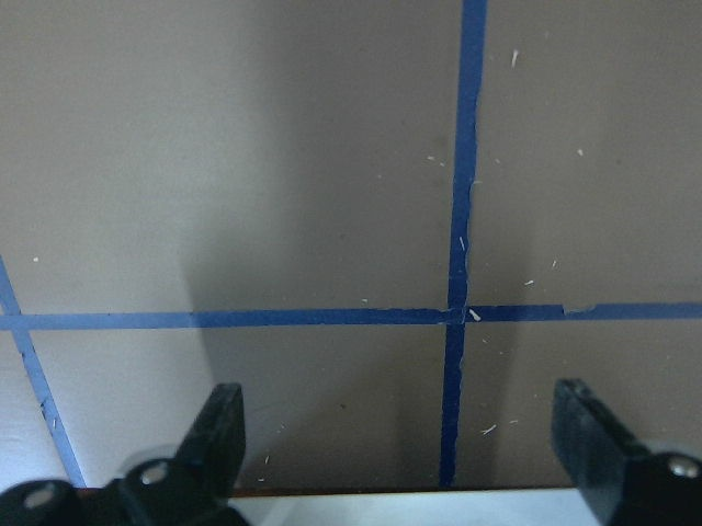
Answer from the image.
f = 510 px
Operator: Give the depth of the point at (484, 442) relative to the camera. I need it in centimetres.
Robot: Approx. 30.0 centimetres
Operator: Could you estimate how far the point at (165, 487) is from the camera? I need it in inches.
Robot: Approx. 3.7 inches
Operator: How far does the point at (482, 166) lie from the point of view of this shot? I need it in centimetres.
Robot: Approx. 23.1 centimetres
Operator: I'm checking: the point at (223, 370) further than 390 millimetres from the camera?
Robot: No
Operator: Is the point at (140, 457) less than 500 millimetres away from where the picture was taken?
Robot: Yes
